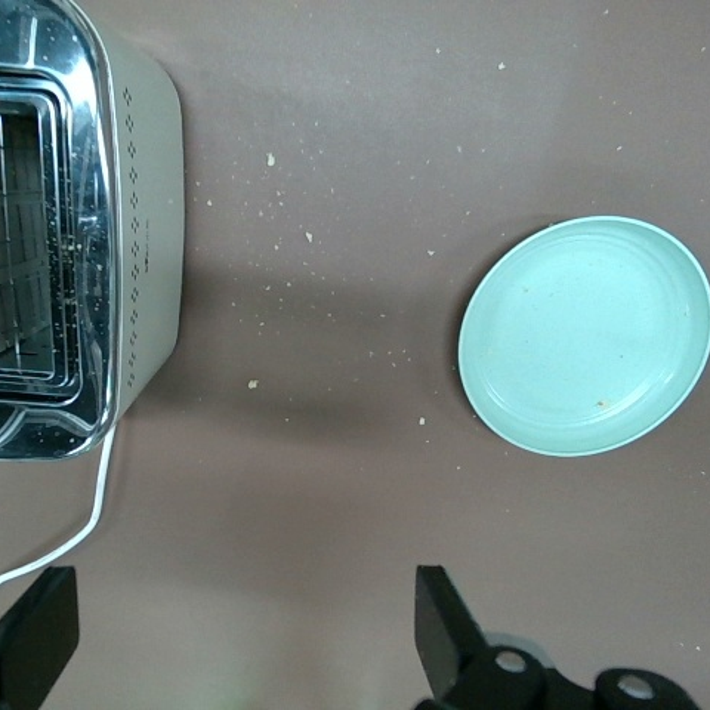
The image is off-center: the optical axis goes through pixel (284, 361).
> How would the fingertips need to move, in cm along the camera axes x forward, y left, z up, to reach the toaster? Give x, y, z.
(10.2, 9.5, 17.6)
